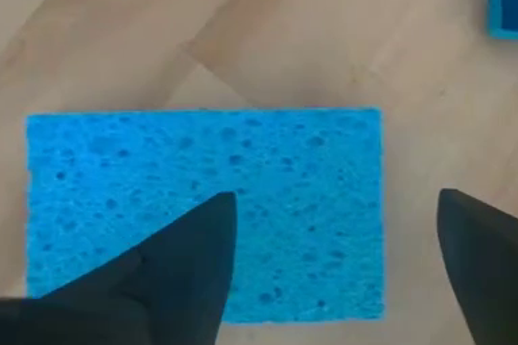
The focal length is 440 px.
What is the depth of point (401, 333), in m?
0.143
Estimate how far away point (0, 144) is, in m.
0.139
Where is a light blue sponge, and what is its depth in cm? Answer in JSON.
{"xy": [127, 167], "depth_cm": 12.7}
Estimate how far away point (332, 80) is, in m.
0.144
